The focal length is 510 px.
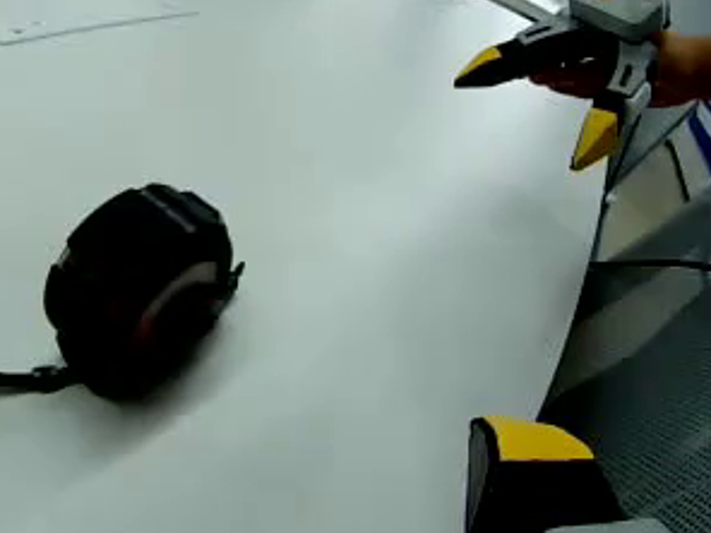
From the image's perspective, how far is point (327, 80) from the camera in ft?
1.84

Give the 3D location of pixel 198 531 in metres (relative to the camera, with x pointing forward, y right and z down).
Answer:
(0.183, -0.056, 0.112)

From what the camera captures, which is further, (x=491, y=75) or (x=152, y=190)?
(x=491, y=75)

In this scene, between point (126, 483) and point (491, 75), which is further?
point (491, 75)

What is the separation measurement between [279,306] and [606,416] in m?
0.25

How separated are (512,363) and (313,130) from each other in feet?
0.90

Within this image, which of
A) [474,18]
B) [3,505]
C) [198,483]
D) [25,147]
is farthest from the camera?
[474,18]

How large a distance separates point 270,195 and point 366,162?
4.68 inches

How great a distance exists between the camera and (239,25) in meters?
0.62

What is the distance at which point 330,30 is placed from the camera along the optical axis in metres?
0.72

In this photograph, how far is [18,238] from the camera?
244mm

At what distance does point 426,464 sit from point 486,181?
1.076ft

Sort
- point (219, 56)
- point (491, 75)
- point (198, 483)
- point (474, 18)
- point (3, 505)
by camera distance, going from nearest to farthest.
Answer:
1. point (3, 505)
2. point (198, 483)
3. point (491, 75)
4. point (219, 56)
5. point (474, 18)

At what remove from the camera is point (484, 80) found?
1.241 feet

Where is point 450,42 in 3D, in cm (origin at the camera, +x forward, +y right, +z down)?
(93.4, 21.0, -42.9)

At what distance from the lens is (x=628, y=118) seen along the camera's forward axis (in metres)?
0.32

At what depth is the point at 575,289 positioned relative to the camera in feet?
1.38

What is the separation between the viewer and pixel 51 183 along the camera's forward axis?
0.938 feet

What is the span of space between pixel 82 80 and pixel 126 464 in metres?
0.36

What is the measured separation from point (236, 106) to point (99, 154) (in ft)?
0.52

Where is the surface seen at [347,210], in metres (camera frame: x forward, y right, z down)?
(0.381, -0.006, -0.042)

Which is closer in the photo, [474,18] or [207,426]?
[207,426]

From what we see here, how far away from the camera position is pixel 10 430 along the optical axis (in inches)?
6.84
